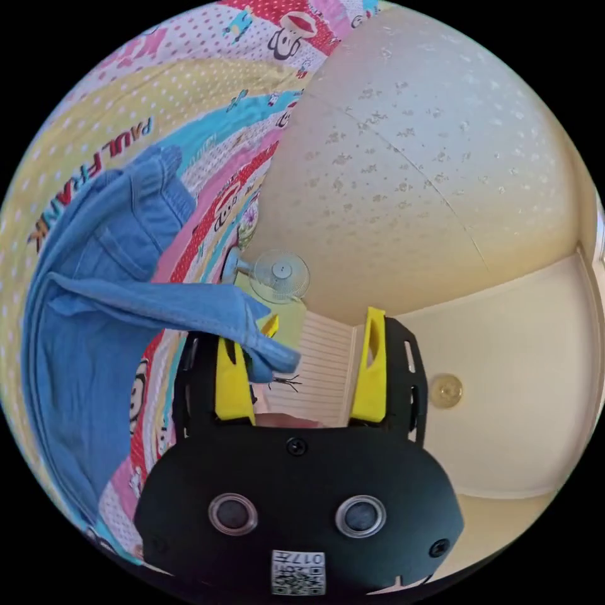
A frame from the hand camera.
Does the camera see the point at 329,319 at a greater distance than the point at 419,278? Return a boolean.
true

If you stretched a string from the point at 435,413 straight to the point at 459,290, how long would it be? Use meters.
1.28 m

Find the distance between the point at 435,413 and the camera. Use meters.
1.36 m

Judging from the image, how far is the point at 396,233 from the point at 419,278? Use meters.
0.64 m

Which has the larger distance to the camera, the point at 151,362 or the point at 396,233?
the point at 396,233

Let me know the depth of the point at 459,290. Use meters.
1.40 m

What's the distance from my viewpoint to the point at 367,250? Use meters.
1.28 m

